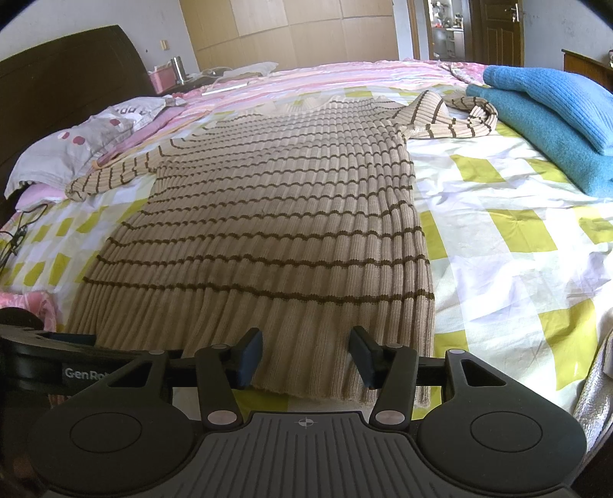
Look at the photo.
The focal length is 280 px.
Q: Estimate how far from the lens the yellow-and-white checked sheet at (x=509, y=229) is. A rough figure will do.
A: Approx. 8 inches
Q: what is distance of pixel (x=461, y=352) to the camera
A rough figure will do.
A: Approx. 3 inches
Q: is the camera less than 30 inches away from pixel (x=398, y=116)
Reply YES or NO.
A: YES
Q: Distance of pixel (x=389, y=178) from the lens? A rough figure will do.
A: Approx. 10 inches
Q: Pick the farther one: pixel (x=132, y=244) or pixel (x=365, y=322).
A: Pixel (x=132, y=244)
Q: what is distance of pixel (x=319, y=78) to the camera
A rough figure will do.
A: Approx. 32 inches
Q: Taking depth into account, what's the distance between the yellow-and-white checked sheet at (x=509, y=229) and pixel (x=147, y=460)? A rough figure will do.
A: Approx. 10 inches
